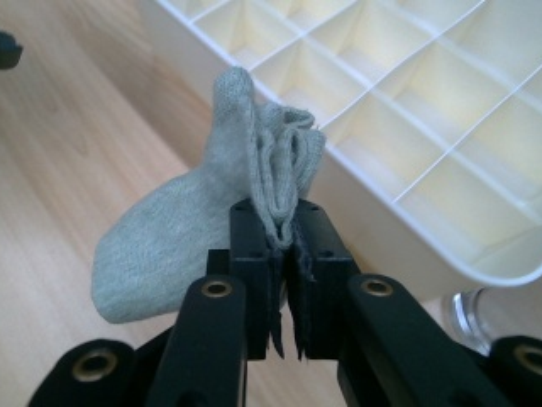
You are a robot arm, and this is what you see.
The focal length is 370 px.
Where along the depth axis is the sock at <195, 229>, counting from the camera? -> 9.8 cm
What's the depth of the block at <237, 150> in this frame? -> not in the image
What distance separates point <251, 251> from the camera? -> 7.3 cm
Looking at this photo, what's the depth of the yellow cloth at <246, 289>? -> yellow cloth not found
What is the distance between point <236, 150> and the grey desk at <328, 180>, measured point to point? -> no grey desk in view
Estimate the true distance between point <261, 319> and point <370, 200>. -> 11.5 cm
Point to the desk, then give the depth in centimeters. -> <11, 211>, 23.2 cm
